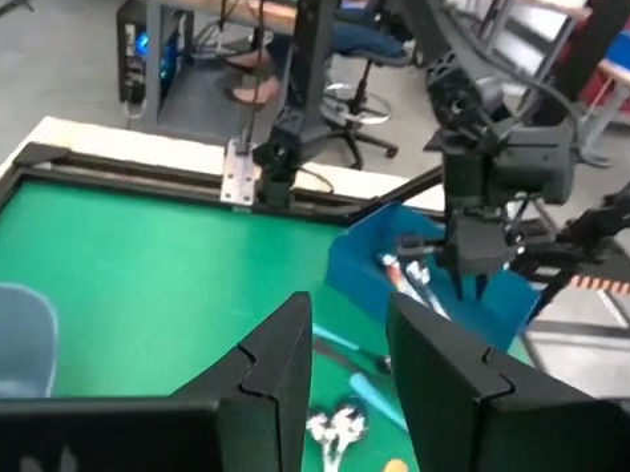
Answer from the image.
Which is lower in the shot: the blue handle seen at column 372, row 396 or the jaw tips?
the blue handle seen at column 372, row 396
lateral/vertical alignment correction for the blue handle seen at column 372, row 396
2.3 inches to the right, 10.9 inches down
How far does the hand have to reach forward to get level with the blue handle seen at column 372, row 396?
11.5 inches
